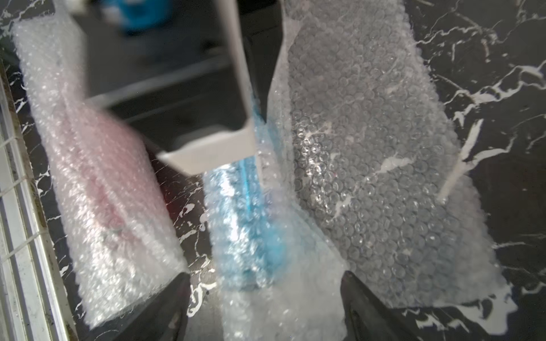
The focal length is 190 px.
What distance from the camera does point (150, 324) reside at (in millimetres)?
61

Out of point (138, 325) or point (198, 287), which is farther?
point (198, 287)

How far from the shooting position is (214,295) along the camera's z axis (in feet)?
0.598

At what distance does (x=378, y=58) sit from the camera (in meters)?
0.195

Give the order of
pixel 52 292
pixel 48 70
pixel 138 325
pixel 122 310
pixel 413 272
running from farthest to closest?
pixel 52 292 > pixel 48 70 > pixel 413 272 > pixel 122 310 > pixel 138 325

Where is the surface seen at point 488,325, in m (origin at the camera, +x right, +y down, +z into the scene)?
(0.171, 0.109, 0.147)

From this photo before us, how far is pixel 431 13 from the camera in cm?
19.5

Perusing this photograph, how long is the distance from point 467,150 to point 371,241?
114mm

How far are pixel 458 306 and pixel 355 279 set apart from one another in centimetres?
14.1

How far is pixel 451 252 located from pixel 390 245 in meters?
0.047

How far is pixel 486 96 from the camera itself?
0.570 ft

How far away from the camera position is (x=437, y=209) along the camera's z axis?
16.4 centimetres

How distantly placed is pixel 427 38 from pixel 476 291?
0.217 metres

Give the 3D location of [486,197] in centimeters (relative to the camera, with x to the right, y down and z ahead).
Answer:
(18.6, 2.0, 16.1)

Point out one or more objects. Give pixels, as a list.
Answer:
- blue bottle (251, 221)

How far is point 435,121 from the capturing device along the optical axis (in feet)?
0.579

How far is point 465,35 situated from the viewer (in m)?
0.186

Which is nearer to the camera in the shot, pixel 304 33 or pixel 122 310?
pixel 122 310
